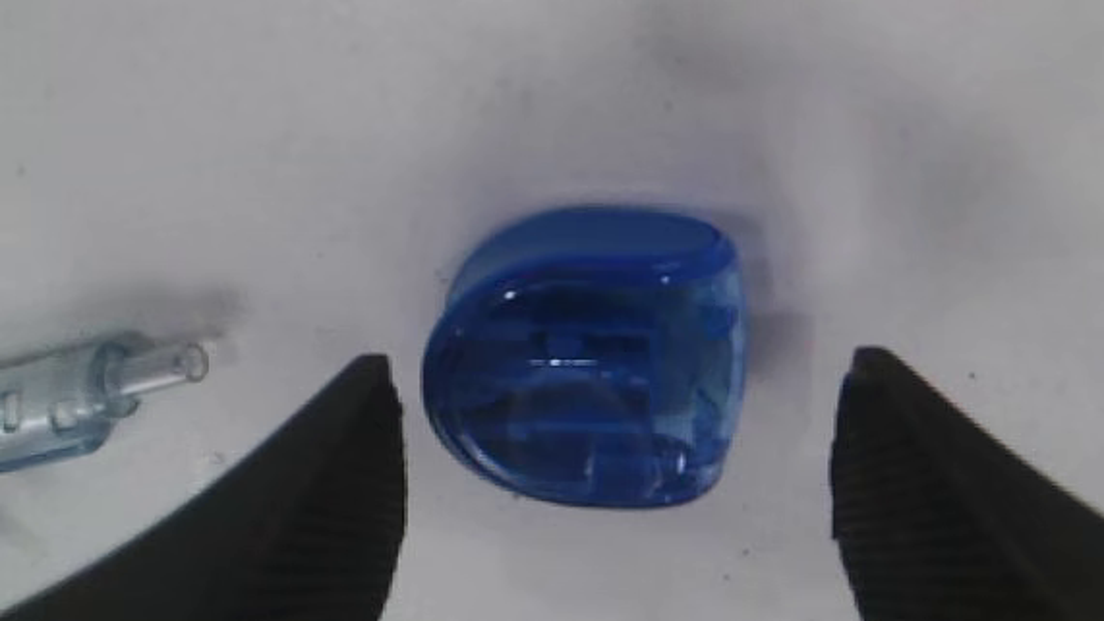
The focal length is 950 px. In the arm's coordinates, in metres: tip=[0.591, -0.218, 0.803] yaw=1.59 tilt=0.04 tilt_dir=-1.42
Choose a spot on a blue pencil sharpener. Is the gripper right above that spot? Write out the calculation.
Blue pencil sharpener: at (588, 356)
Going straight down, the gripper lands at: (613, 378)
Error right in the image ≈ -0.003 m
Error up in the image ≈ 0.005 m
Image right, in the arm's axes = (cos(yaw), sin(yaw)) = (cos(1.59), sin(1.59)) = (-0.019, 1.000)
Image up, in the arm's axes = (-sin(yaw), cos(yaw)) = (-1.000, -0.019)
Move = error right * image right + error up * image up = -0.003 * (-0.019, 1.000) + 0.005 * (-1.000, -0.019) = (-0.005, -0.003) m
Goal = tip + move = (0.591, -0.218) + (-0.005, -0.003) = (0.586, -0.221) m
Length of the move = sqrt((-0.005)^2 + (-0.003)^2) = 0.006 m
Lined up (within 0.02 m)? 0.006 < 0.02, so yes
